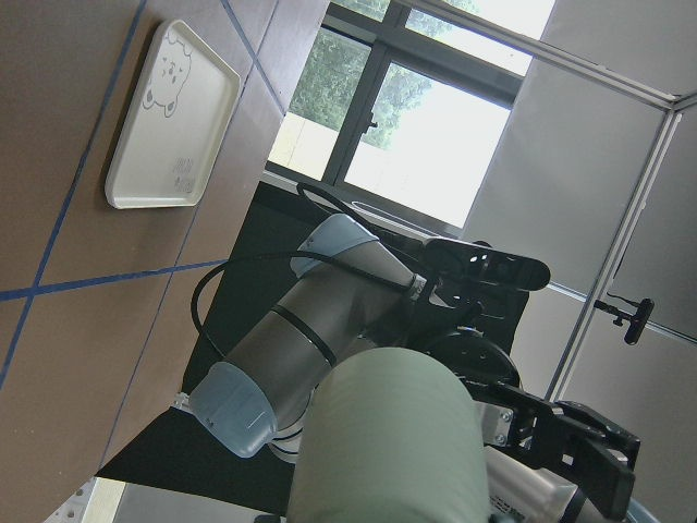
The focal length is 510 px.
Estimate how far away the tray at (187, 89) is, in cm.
66.2
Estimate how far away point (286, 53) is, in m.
1.08
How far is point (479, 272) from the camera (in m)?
0.38
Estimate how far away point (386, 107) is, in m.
2.63
